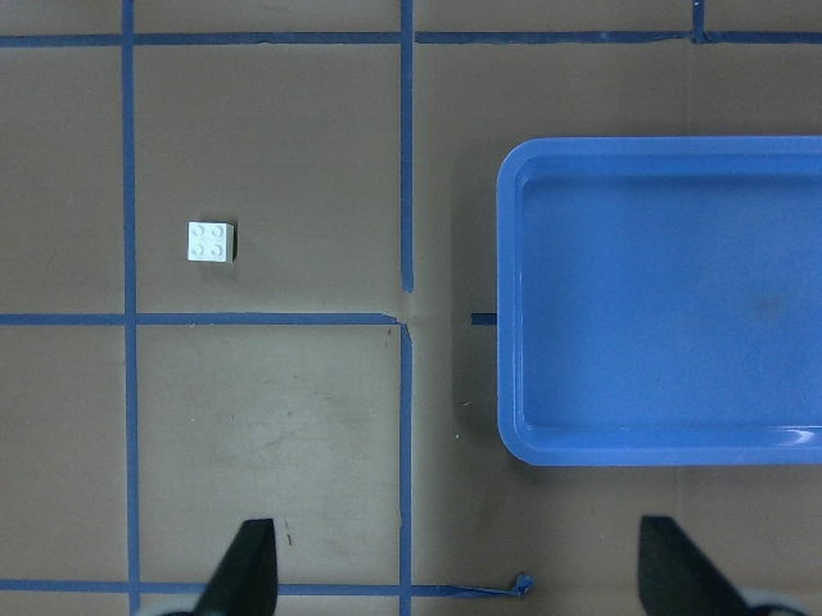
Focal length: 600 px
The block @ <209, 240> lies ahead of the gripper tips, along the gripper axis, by 35.4 cm.
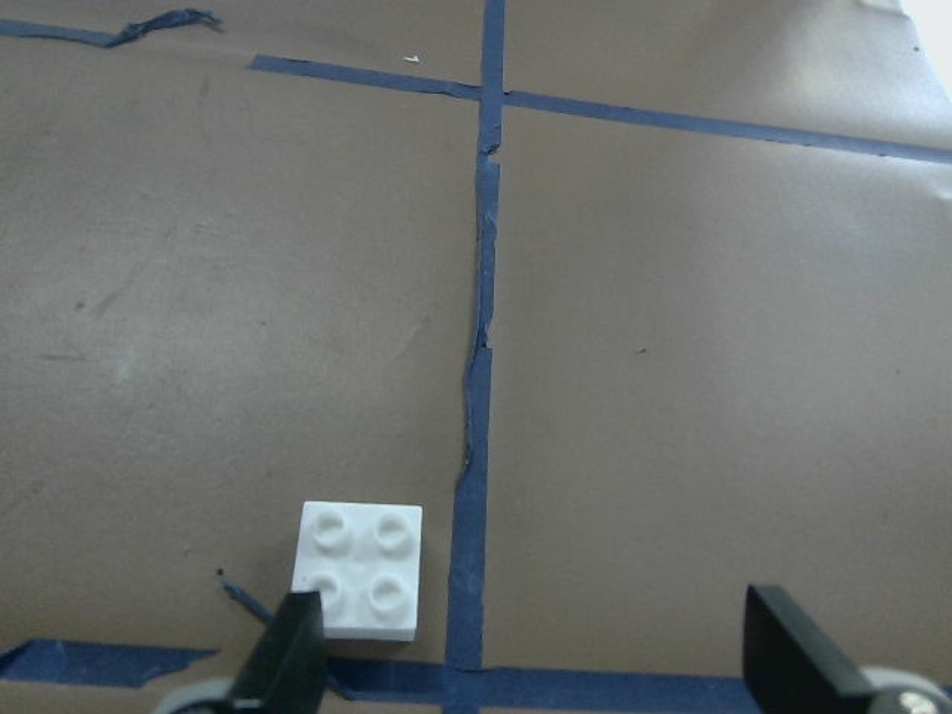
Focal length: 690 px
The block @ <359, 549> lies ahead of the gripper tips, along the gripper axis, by 1.8 cm.
